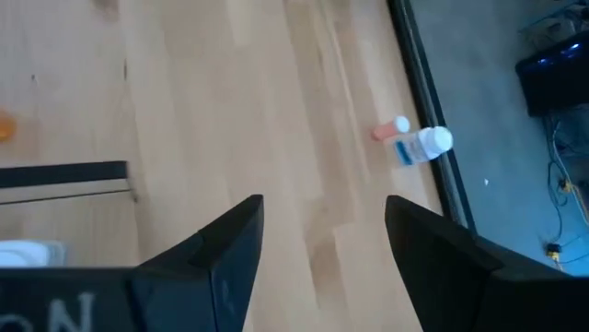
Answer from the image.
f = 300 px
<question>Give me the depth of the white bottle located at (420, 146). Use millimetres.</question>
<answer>about 482 millimetres</answer>
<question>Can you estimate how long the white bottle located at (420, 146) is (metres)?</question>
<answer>about 0.092 metres</answer>
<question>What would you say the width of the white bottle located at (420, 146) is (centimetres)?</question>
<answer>about 4.9 centimetres</answer>
